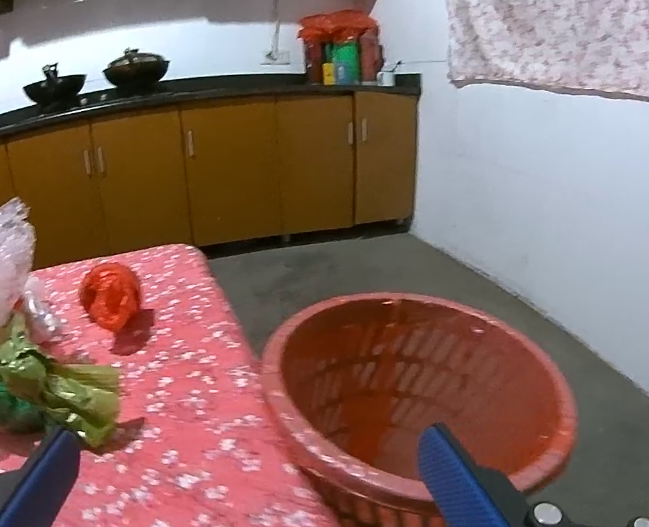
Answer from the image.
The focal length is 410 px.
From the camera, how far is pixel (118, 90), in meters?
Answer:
Pixel (118, 90) sits about 1.6 metres away.
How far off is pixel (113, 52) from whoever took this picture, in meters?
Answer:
Somewhere near 1.7 metres.
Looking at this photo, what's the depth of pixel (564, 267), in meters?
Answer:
I'd estimate 1.3 metres.
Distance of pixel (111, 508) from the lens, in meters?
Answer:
Maybe 0.2 metres.
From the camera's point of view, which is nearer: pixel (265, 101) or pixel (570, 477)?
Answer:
Pixel (570, 477), I think.
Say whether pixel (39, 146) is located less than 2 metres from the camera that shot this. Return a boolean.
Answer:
True
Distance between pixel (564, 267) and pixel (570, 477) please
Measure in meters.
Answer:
Roughly 0.8 metres.
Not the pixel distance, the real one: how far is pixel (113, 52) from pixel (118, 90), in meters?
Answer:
I get 0.4 metres.
